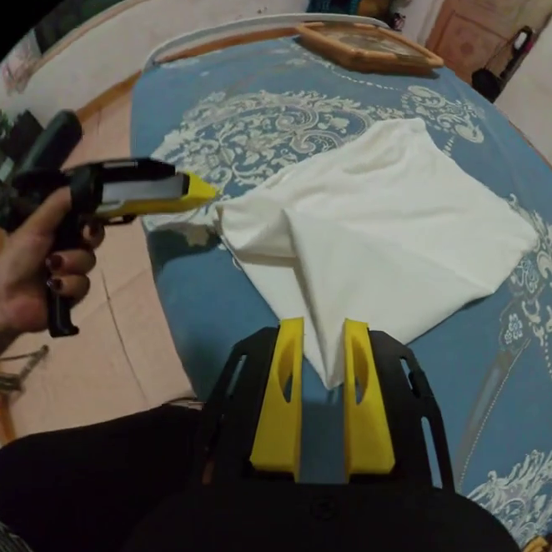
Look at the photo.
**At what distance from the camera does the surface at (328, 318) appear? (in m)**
0.319 m.

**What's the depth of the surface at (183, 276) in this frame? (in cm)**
38.4 cm.

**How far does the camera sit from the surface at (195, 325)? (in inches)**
13.8 in.

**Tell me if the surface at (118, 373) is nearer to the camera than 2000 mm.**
Yes.

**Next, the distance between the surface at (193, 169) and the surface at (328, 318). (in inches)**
16.4 in.

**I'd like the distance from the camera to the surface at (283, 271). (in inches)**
14.0 in.

